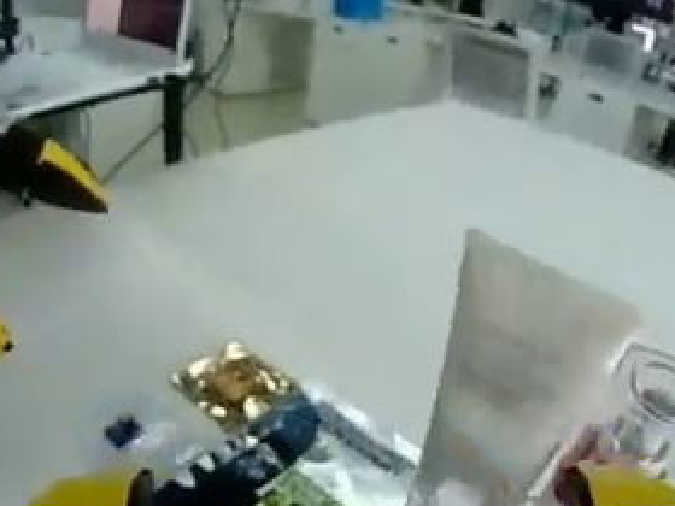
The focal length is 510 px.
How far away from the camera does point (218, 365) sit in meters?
0.36

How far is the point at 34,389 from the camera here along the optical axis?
1.010 ft

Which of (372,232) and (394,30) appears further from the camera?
(394,30)

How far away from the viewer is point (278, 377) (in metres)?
0.35

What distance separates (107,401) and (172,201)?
312 millimetres

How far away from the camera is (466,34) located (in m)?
1.99

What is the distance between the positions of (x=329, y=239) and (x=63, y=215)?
30.6cm

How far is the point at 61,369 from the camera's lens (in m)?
0.33

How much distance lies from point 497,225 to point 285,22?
343.4 centimetres

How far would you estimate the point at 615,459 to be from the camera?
0.14m

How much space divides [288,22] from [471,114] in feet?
9.48

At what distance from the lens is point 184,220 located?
541 mm

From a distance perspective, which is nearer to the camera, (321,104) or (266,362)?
(266,362)

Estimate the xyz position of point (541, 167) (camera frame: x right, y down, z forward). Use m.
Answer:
(0.352, -0.149, 0.831)

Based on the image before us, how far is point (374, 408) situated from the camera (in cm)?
33.6

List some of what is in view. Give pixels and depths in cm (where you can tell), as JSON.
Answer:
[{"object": "clear glass jar", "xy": [661, 398]}, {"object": "tall pale tube", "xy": [495, 369], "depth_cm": 15.6}]

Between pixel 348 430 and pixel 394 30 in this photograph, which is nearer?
pixel 348 430

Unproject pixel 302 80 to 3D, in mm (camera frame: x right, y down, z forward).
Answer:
(-278, -1331, 3797)
